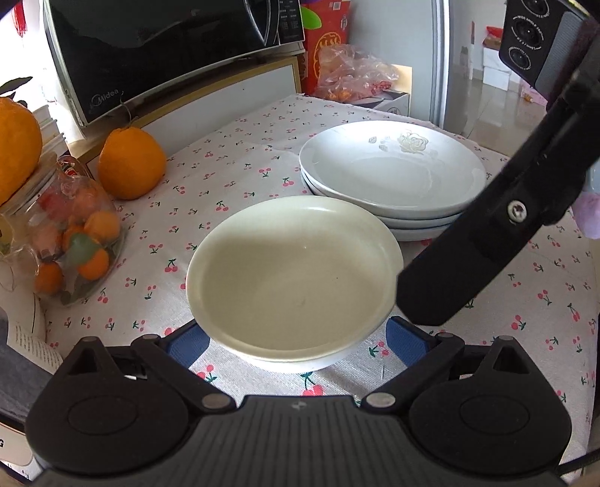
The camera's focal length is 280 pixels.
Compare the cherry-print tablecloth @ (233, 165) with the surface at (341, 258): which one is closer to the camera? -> The surface at (341, 258) is closest.
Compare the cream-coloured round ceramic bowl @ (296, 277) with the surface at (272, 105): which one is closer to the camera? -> The cream-coloured round ceramic bowl @ (296, 277) is closest.
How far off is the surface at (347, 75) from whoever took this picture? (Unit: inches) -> Maybe 24.1 in.
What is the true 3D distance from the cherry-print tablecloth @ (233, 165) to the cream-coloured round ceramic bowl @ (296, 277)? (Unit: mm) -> Close to 224 mm.
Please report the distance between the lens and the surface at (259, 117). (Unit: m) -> Roughly 0.439 m from the viewpoint.
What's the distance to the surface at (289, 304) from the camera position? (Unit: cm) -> Roughly 14.9 cm from the viewpoint.
